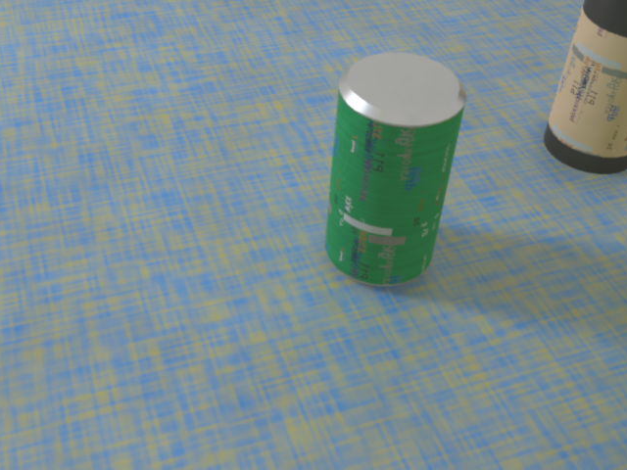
Operator: How far does the camera sit from the can at (x=391, y=165)?
Robot: about 419 mm
Operator: I'm wondering how far the can at (x=391, y=165) is from the surface at (x=361, y=234).
Robot: about 52 mm
Operator: camera distance: the surface at (x=168, y=421) less than the surface at (x=612, y=326)? True or false?
Robot: true
Operator: Camera-to-surface at (x=548, y=235) range?
Robot: about 525 mm
